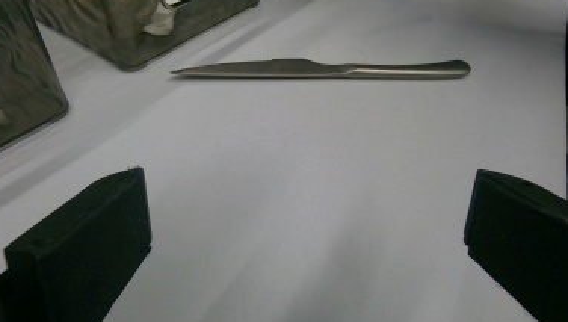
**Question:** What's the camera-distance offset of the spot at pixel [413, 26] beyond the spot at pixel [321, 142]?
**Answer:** 11.3 cm.

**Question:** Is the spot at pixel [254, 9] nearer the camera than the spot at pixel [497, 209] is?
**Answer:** No.

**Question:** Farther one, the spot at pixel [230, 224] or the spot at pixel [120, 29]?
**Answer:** The spot at pixel [120, 29].

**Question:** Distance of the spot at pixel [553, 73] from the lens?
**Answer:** 28.9 cm.

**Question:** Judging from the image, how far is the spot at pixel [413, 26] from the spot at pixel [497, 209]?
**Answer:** 28.0 cm.

